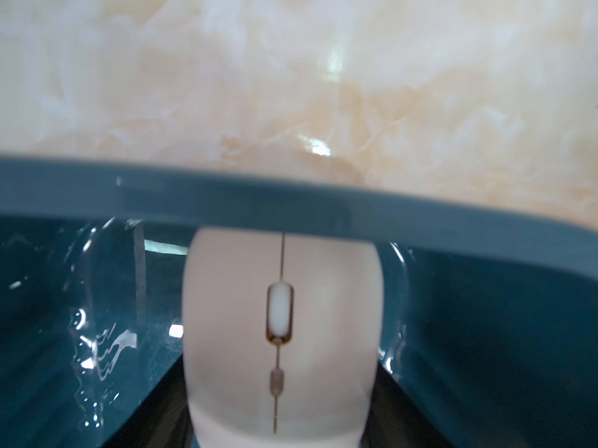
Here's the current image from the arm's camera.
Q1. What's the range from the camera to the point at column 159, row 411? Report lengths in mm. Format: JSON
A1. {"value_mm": 63}

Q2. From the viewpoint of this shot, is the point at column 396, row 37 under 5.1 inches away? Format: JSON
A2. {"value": true}

